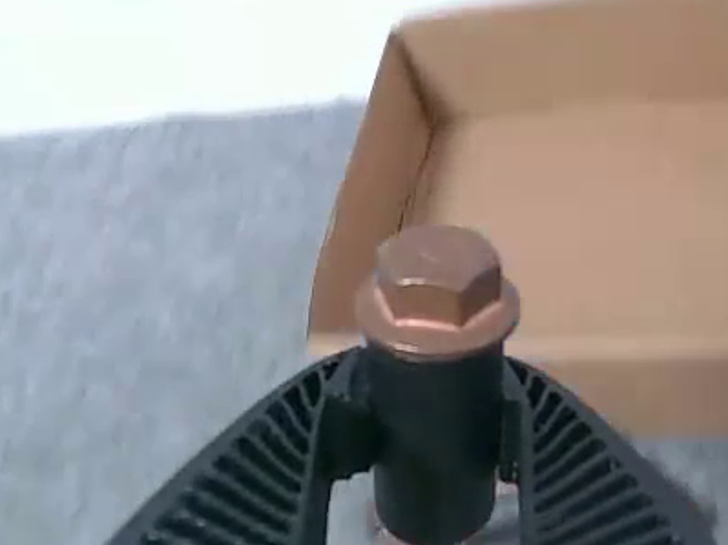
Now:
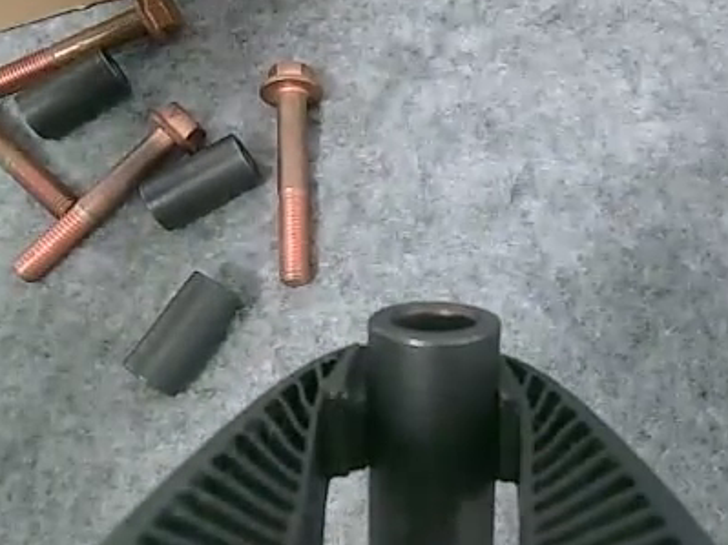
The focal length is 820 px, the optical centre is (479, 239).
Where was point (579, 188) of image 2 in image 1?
out of view
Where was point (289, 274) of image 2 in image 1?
out of view
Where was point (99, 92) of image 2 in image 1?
out of view
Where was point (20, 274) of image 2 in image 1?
out of view
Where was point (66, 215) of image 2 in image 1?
out of view
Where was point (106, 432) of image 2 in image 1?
out of view
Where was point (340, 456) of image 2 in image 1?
on the gripper
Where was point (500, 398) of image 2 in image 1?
on the gripper
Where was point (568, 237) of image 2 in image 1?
out of view
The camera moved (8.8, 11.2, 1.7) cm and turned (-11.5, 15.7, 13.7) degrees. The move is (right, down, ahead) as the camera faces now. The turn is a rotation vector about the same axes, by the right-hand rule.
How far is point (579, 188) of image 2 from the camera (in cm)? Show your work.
Match in image 1: out of view, so can't triangulate
Depth ≈ 25.7 cm
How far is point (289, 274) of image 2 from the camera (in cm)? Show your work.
Match in image 1: out of view, so can't triangulate
Depth ≈ 25.1 cm
